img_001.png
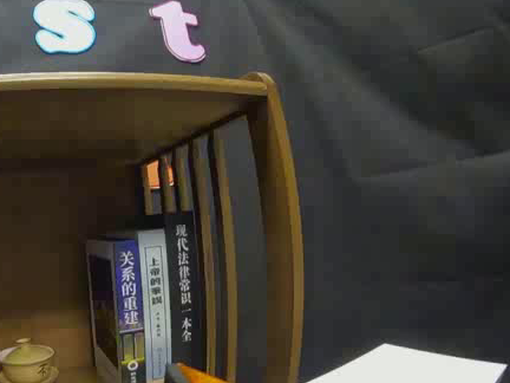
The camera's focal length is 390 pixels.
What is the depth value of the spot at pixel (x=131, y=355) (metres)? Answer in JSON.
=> {"estimate_m": 0.39}
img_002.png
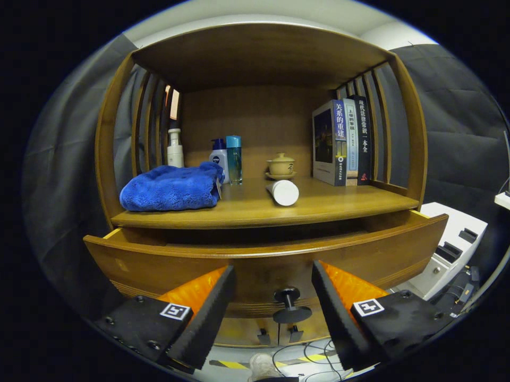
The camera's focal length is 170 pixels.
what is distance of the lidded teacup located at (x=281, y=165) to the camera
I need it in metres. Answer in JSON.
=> {"estimate_m": 0.46}
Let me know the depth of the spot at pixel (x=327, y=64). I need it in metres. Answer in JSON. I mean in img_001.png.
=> {"estimate_m": 1.40}
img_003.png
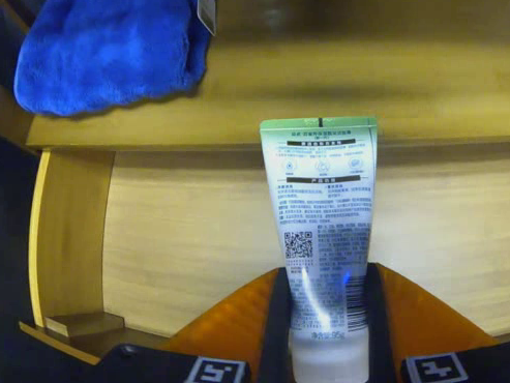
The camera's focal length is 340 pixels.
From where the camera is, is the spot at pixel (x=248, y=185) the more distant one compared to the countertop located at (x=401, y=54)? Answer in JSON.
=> {"estimate": true}
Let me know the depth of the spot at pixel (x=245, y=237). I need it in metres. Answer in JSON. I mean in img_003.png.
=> {"estimate_m": 0.34}
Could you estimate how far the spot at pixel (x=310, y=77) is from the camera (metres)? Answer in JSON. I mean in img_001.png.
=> {"estimate_m": 1.42}
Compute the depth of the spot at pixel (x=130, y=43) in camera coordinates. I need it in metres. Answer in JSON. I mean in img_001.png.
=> {"estimate_m": 1.19}
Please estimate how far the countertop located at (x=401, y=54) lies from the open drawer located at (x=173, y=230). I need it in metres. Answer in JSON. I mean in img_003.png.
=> {"estimate_m": 0.29}
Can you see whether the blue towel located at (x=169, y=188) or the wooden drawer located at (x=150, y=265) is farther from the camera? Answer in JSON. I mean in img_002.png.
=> {"estimate": "blue towel"}
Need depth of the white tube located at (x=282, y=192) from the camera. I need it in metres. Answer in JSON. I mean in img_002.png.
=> {"estimate_m": 0.25}
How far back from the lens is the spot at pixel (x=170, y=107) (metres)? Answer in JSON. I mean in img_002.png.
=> {"estimate_m": 0.41}
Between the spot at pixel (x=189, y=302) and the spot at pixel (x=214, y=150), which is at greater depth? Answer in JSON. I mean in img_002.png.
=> {"estimate": "spot at pixel (x=214, y=150)"}
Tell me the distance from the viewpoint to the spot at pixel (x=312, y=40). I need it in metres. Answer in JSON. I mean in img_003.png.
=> {"estimate_m": 0.24}
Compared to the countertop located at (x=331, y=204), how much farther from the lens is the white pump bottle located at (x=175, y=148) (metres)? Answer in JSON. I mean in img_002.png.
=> {"estimate_m": 0.18}
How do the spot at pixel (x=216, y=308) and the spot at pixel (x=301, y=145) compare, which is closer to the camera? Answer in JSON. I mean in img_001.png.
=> {"estimate": "spot at pixel (x=216, y=308)"}
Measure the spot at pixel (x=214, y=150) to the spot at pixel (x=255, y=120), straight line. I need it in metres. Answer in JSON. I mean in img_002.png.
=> {"estimate_m": 0.18}
